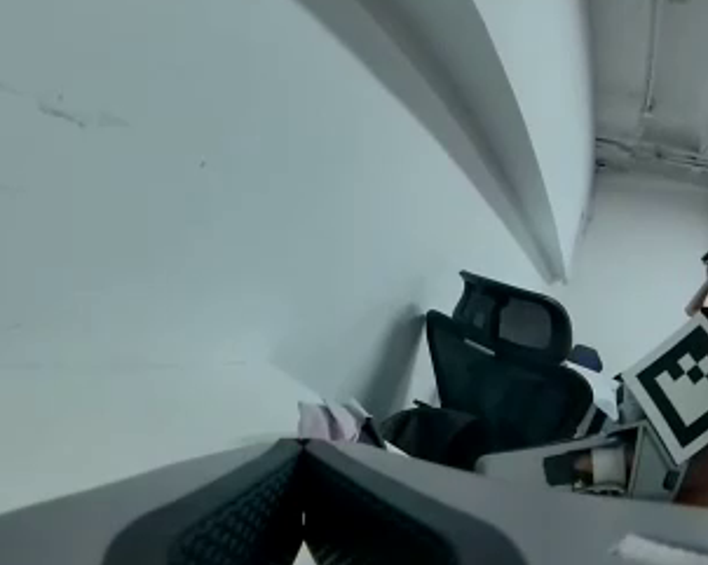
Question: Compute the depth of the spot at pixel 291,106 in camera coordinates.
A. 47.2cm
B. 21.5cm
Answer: A

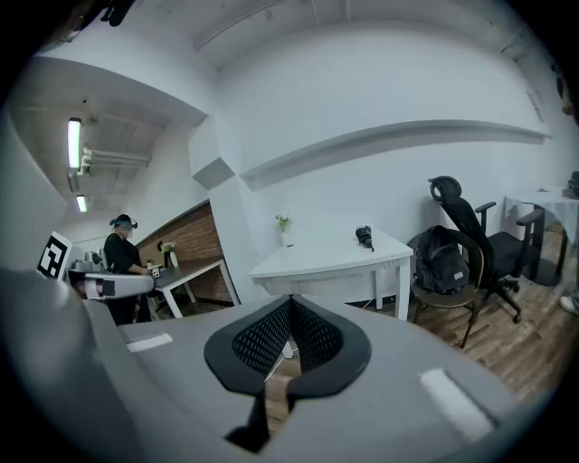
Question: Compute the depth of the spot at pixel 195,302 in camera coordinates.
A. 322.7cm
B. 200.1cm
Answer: B

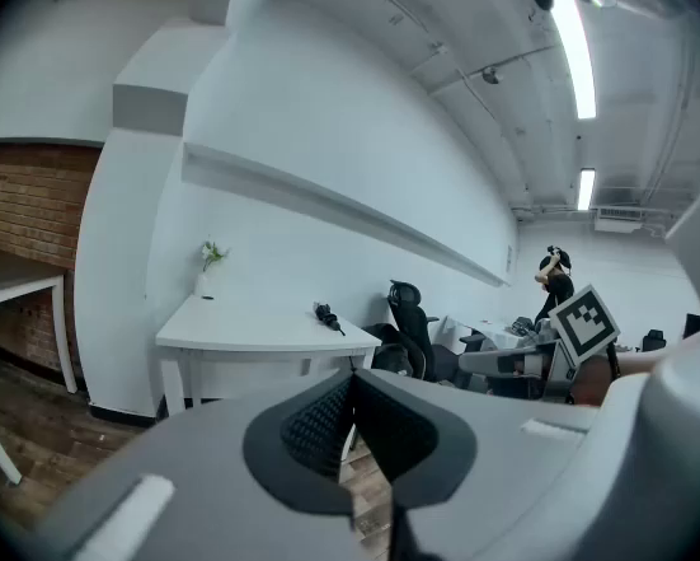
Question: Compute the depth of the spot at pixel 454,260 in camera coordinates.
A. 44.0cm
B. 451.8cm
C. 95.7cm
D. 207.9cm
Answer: D

